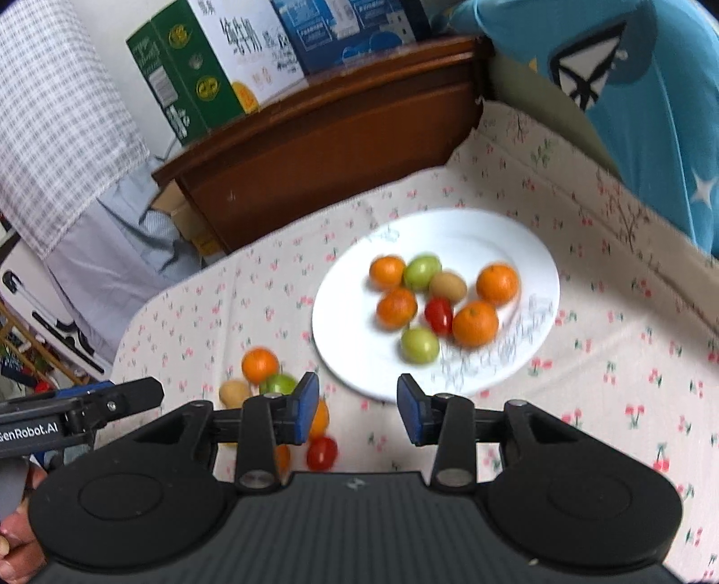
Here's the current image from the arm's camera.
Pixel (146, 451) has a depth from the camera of 5.8 centimetres.
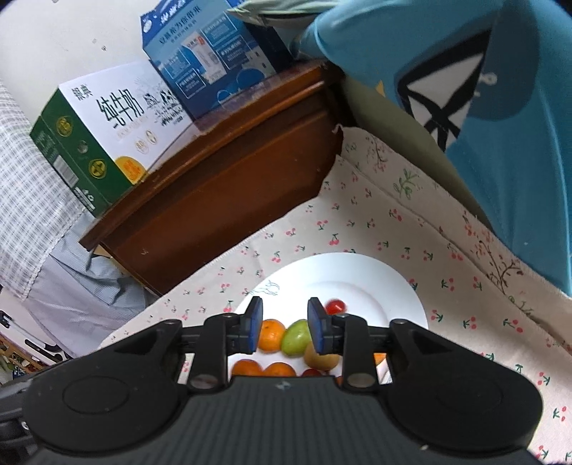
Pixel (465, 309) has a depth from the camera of 17.2 centimetres.
